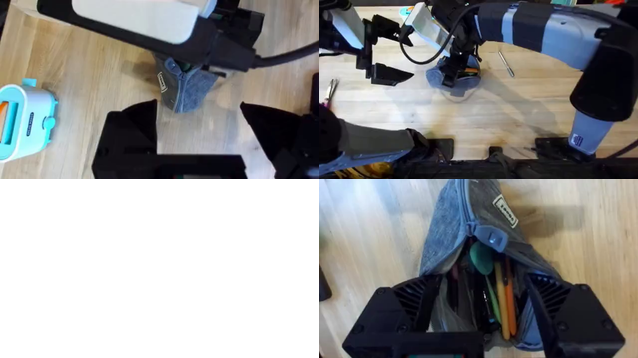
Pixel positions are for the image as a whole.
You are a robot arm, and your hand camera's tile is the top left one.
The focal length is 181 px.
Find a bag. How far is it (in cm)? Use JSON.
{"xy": [187, 92], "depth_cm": 31.2}
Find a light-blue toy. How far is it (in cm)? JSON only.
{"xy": [22, 119], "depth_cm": 31.2}
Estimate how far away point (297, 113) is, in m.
0.352
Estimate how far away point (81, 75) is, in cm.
40.8
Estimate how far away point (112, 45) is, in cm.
40.8
